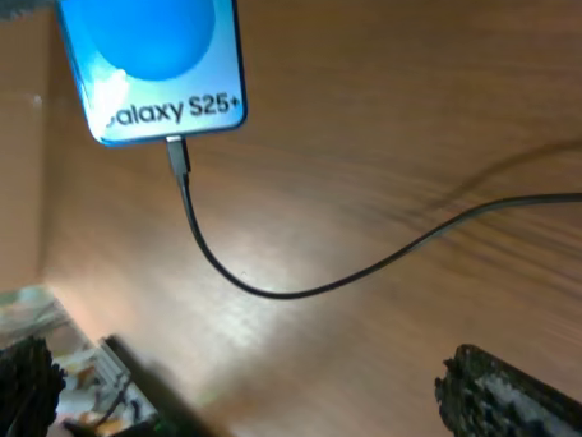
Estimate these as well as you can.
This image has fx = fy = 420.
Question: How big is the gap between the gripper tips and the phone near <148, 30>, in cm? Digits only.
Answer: 15.1

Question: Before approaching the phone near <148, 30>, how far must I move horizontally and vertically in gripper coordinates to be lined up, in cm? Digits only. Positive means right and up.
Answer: [-4.7, 6.7]

